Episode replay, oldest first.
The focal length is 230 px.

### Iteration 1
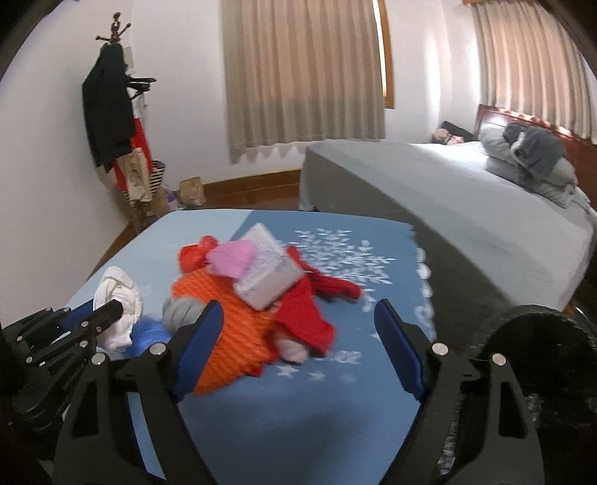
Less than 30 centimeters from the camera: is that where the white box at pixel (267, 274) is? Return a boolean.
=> True
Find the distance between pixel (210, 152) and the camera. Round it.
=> 185 centimeters.
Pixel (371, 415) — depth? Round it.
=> 15 centimeters.
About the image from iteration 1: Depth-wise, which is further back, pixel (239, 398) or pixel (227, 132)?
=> Pixel (227, 132).

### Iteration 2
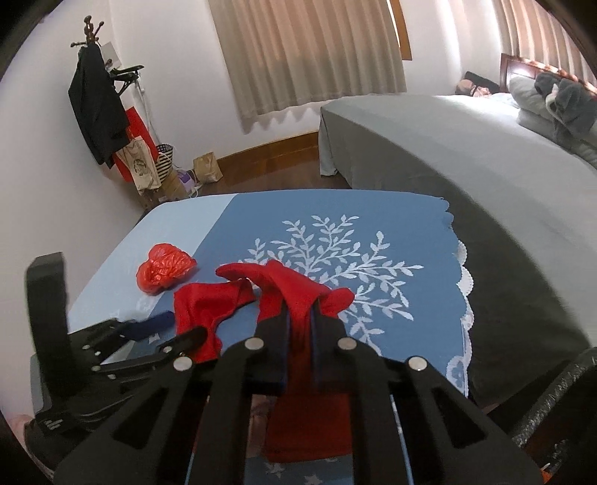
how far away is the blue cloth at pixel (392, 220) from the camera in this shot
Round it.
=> 25 centimeters.

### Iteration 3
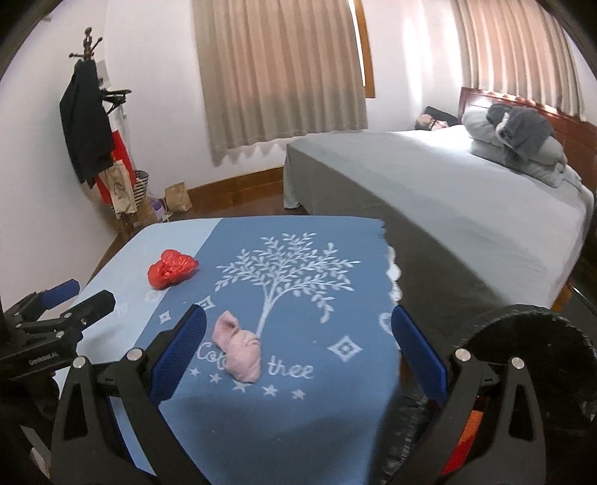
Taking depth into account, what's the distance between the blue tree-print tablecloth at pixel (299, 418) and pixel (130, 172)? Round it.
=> 160 centimeters.
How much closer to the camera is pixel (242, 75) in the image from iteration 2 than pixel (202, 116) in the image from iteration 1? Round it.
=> 24 centimeters.
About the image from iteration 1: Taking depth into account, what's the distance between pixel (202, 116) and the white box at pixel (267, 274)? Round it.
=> 203 centimeters.
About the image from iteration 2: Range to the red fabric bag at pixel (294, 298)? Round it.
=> 11 centimeters.
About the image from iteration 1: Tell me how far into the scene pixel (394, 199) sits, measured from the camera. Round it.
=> 70 centimeters.
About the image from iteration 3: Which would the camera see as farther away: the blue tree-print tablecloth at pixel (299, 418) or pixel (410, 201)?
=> Pixel (410, 201).
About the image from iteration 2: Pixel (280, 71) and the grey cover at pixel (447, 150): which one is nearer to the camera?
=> The grey cover at pixel (447, 150).
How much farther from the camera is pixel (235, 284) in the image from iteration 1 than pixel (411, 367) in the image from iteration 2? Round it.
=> 14 centimeters.
